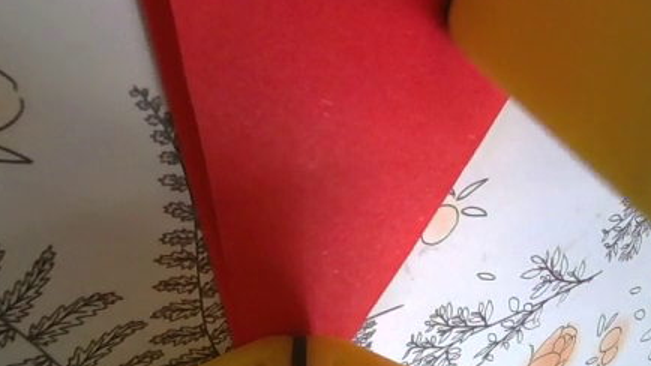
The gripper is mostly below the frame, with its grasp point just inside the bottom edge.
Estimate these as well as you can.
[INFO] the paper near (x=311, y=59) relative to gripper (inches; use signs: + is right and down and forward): (+0, -2, +0)
